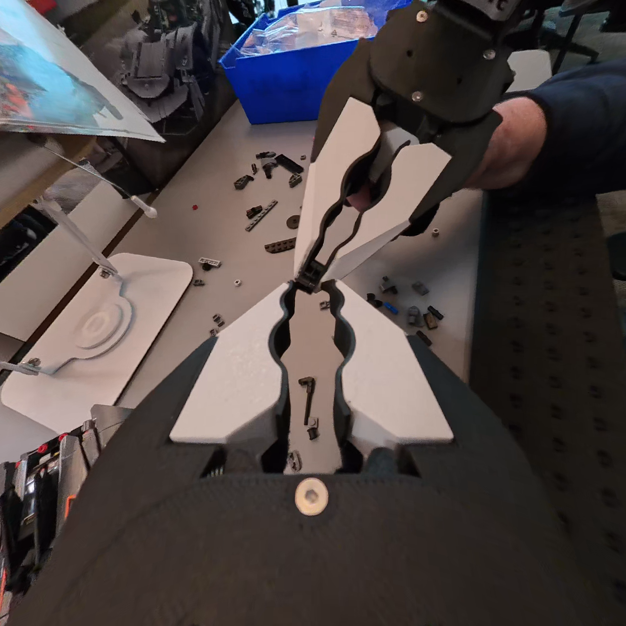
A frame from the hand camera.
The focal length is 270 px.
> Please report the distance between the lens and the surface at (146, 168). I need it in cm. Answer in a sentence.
The z-distance from the camera to the surface at (146, 168) is 44.6 cm.
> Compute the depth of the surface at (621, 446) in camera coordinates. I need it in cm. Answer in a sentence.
The surface at (621, 446) has a depth from the camera of 16.9 cm.
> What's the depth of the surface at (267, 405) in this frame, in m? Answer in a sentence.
The depth of the surface at (267, 405) is 0.070 m.
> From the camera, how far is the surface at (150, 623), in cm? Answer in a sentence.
The camera sees the surface at (150, 623) at a depth of 3.7 cm.
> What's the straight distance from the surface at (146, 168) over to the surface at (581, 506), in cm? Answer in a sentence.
A string stretched from the surface at (146, 168) to the surface at (581, 506) would measure 63.4 cm.
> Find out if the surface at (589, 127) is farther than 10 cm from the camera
Yep.
